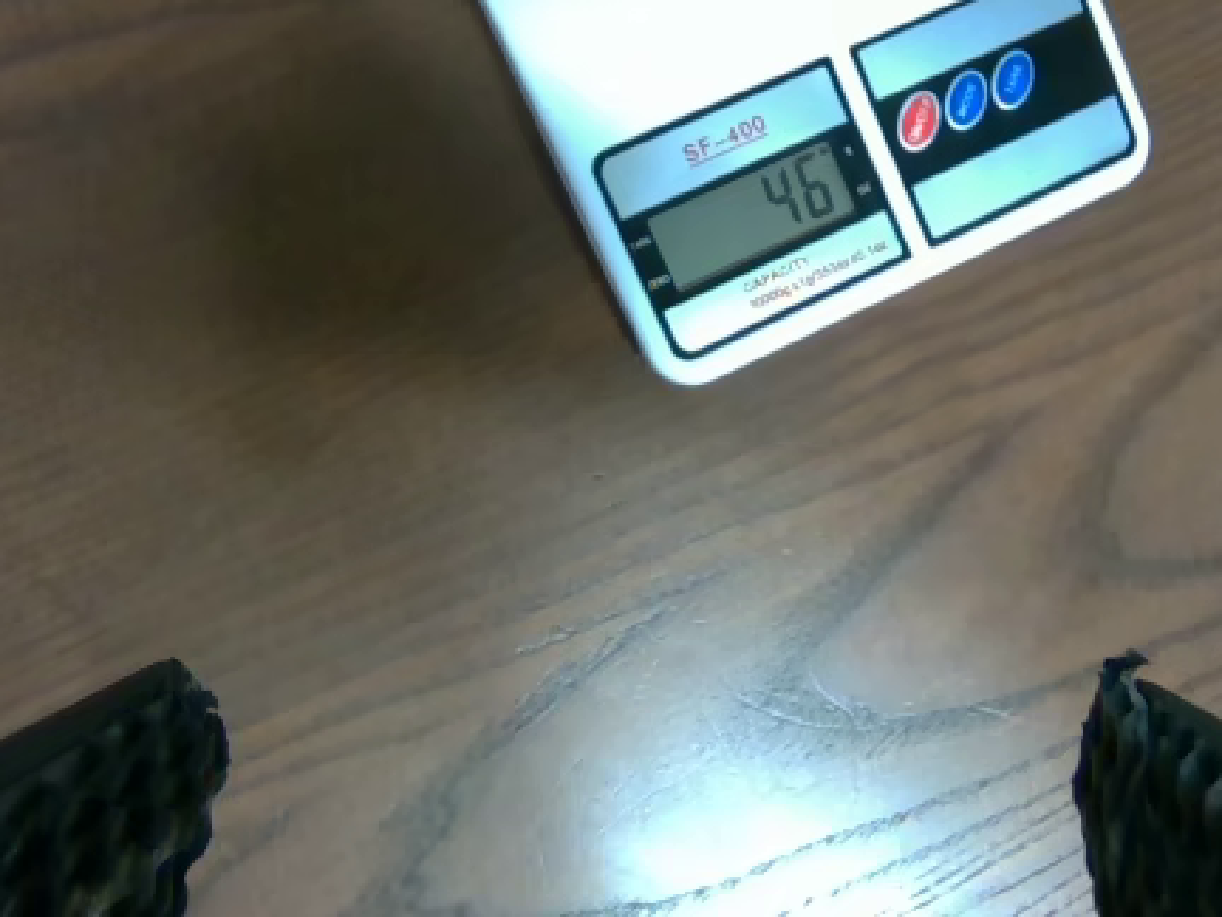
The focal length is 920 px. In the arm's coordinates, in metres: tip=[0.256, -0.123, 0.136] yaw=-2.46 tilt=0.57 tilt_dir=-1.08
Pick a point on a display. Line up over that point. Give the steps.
Display: at (784, 196)
Spot straight below the gripper: (588, 594)
Offset right in the image ≈ 0.046 m
Offset up in the image ≈ 0.100 m
Image right, in the arm's axes = (cos(yaw), sin(yaw)) = (cos(-2.46), sin(-2.46)) = (-0.777, -0.630)
Image up, in the arm's axes = (-sin(yaw), cos(yaw)) = (0.630, -0.777)
Move = offset right × image right + offset up × image up = 0.046 × (-0.777, -0.630) + 0.100 × (0.630, -0.777) = (0.027, -0.107) m
Goal = tip + move = (0.256, -0.123) + (0.027, -0.107) = (0.283, -0.230) m
Length of the move = √(0.027² + (-0.107)²) = 0.110 m
Lined up to begin with (within 0.02 m)? 0.110 ≥ 0.02, so no
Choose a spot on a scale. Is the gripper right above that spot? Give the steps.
Scale: at (824, 72)
Spot straight below the gripper: (588, 594)
Offset right in the image ≈ 0.056 m
Offset up in the image ≈ 0.132 m
Image right, in the arm's axes = (cos(yaw), sin(yaw)) = (cos(-2.46), sin(-2.46)) = (-0.777, -0.630)
Image up, in the arm's axes = (-sin(yaw), cos(yaw)) = (0.630, -0.777)
Move = offset right × image right + offset up × image up = 0.056 × (-0.777, -0.630) + 0.132 × (0.630, -0.777) = (0.040, -0.138) m
Goal = tip + move = (0.256, -0.123) + (0.040, -0.138) = (0.296, -0.261) m
Length of the move = √(0.040² + (-0.138)²) = 0.144 m
Lined up (within 0.02 m)? 0.144 ≥ 0.02, so no
